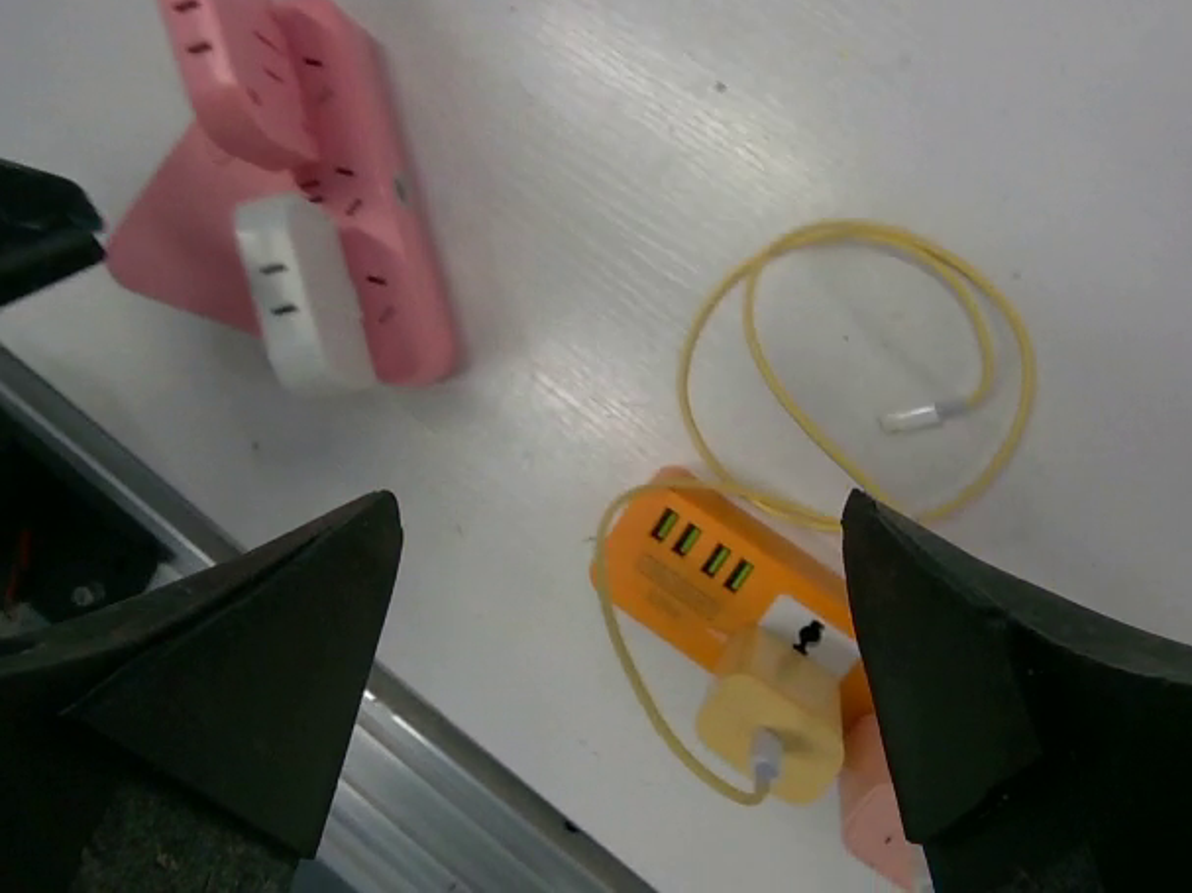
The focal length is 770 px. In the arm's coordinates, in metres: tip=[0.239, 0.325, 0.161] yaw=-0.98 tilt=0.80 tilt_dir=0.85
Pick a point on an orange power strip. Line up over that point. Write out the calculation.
Orange power strip: pixel (731, 576)
Where the gripper would land: (738, 425)
Offset right in the image ≈ 0.003 m
Offset up in the image ≈ -0.050 m
Image right, in the arm's axes = (cos(yaw), sin(yaw)) = (cos(-0.98), sin(-0.98)) = (0.557, -0.830)
Image up, in the arm's axes = (-sin(yaw), cos(yaw)) = (0.830, 0.557)
Move = offset right × image right + offset up × image up = 0.003 × (0.557, -0.830) + (-0.050) × (0.830, 0.557) = (-0.040, -0.030) m
New position = tip + move = (0.239, 0.325) + (-0.040, -0.030) = (0.199, 0.295) m
Distance to move = √((-0.040)² + (-0.030)²) = 0.050 m
Lined up to begin with (within 0.02 m)? 0.050 ≥ 0.02, so no
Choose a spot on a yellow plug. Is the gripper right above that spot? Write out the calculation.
Yellow plug: pixel (776, 725)
Where the gripper would land: (738, 425)
Offset right in the image ≈ 0.023 m
Offset up in the image ≈ -0.082 m
Image right, in the arm's axes = (cos(yaw), sin(yaw)) = (cos(-0.98), sin(-0.98)) = (0.557, -0.830)
Image up, in the arm's axes = (-sin(yaw), cos(yaw)) = (0.830, 0.557)
Move = offset right × image right + offset up × image up = 0.023 × (0.557, -0.830) + (-0.082) × (0.830, 0.557) = (-0.055, -0.065) m
New position = tip + move = (0.239, 0.325) + (-0.055, -0.065) = (0.184, 0.260) m
Distance to move = √((-0.055)² + (-0.065)²) = 0.085 m
Lined up (within 0.02 m)? 0.085 ≥ 0.02, so no
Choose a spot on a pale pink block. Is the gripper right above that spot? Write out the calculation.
Pale pink block: pixel (878, 844)
Where the gripper would land: (738, 425)
Offset right in the image ≈ 0.054 m
Offset up in the image ≈ -0.115 m
Image right, in the arm's axes = (cos(yaw), sin(yaw)) = (cos(-0.98), sin(-0.98)) = (0.557, -0.830)
Image up, in the arm's axes = (-sin(yaw), cos(yaw)) = (0.830, 0.557)
Move = offset right × image right + offset up × image up = 0.054 × (0.557, -0.830) + (-0.115) × (0.830, 0.557) = (-0.065, -0.109) m
New position = tip + move = (0.239, 0.325) + (-0.065, -0.109) = (0.174, 0.216) m
Distance to move = √((-0.065)² + (-0.109)²) = 0.127 m
Lined up (within 0.02 m)? 0.127 ≥ 0.02, so no
